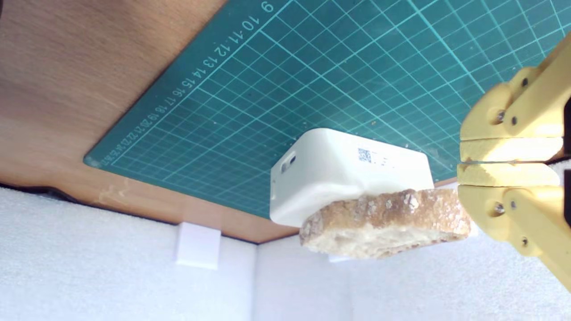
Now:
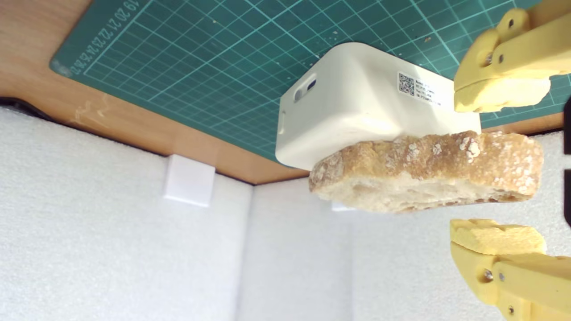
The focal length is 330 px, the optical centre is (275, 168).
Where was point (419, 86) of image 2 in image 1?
[375, 155]
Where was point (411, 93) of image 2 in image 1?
[369, 161]
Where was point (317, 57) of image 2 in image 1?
[295, 139]
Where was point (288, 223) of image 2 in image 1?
[291, 277]
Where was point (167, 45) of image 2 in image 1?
[179, 140]
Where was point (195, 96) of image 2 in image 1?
[201, 173]
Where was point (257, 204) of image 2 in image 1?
[262, 261]
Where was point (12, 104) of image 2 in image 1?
[46, 192]
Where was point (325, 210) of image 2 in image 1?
[323, 262]
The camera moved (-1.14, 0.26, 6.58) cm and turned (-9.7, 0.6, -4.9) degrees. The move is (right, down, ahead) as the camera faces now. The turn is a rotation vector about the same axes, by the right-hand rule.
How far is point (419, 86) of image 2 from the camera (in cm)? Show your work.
In image 1: (375, 155)
Lens distortion: small
Without the rotation = (375, 155) rotated by (9.7, -0.6, 4.9) degrees = (376, 107)
Shift in x = 376 − 419 = -43 px
Pixels from centre = 376 − 275 = 101 px
Depth = (focal length × move right − pixels from centre × move ahead) ÷ shift = (330 × (-1.14) − 101 × 6.58) ÷ (-43) = (-376.2 − 664.58) ÷ (-43) = -1040.78 ÷ (-43) = 24.2 cm
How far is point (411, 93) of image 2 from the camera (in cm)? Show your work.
In image 1: (369, 161)
Lens distortion: small
Without the rotation = (369, 161) rotated by (9.7, -0.6, 4.9) degrees = (369, 113)
Shift in x = 369 − 411 = -42 px
Pixels from centre = 369 − 275 = 94 px
Depth = (focal length × move right − pixels from centre × move ahead) ÷ shift = (330 × (-1.14) − 94 × 6.58) ÷ (-42) = (-376.2 − 618.52) ÷ (-42) = -994.72 ÷ (-42) = 23.7 cm
